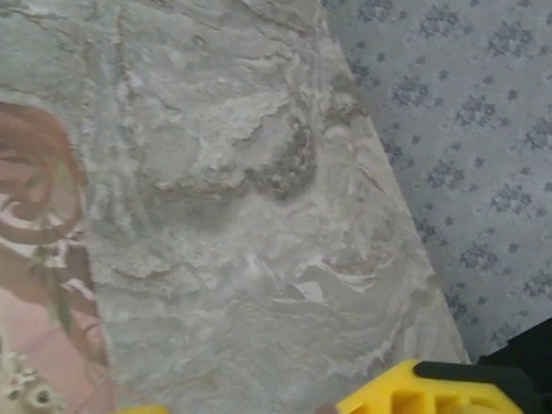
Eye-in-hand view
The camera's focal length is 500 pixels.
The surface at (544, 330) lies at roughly 175 mm from the camera.
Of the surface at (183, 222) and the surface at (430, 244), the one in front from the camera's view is the surface at (183, 222).
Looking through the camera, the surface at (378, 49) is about 663 mm away.
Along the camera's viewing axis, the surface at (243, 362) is 364 mm out.
